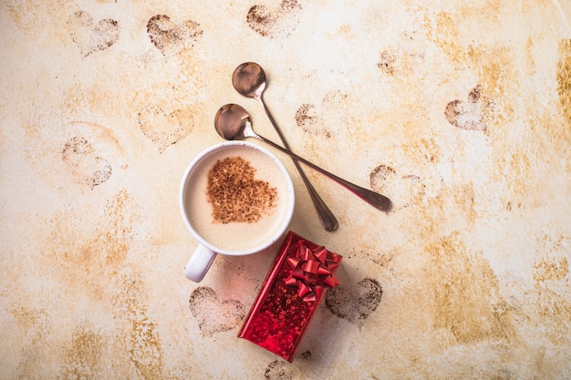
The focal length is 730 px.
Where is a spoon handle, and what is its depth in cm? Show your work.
Location: (350, 187)
Edge pixels: (252, 136), (389, 207)
Apparent span = √((389 - 252)² + (207 - 136)²) = 154 px
Physical span ≈ 12.3 cm
Distance from the camera = focal length × physical span / apparent span = 730 × 12.3 / 154 = 58.3 cm
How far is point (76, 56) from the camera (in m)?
0.599
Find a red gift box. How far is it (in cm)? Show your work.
Location: (290, 296)
Edge pixels: (264, 347), (316, 244)
Apparent span = √((316 - 264)² + (347 - 244)²) = 115 px
Physical span ≈ 8.5 cm
Distance from the camera = focal length × physical span / apparent span = 730 × 8.5 / 115 = 54.0 cm
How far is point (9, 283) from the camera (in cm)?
58.5
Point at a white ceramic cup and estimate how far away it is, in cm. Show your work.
Location: (232, 231)
Edge pixels: (188, 278), (268, 152)
Apparent span = √((268 - 188)² + (278 - 152)²) = 149 px
Physical span ≈ 11.1 cm
Distance from the camera = focal length × physical span / apparent span = 730 × 11.1 / 149 = 54.4 cm
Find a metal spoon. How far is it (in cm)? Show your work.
Location: (243, 129)
Edge pixels: (216, 113), (389, 208)
Apparent span = √((389 - 216)² + (208 - 113)²) = 197 px
Physical span ≈ 15.9 cm
Distance from the camera = focal length × physical span / apparent span = 730 × 15.9 / 197 = 58.9 cm
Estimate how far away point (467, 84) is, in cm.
59.2
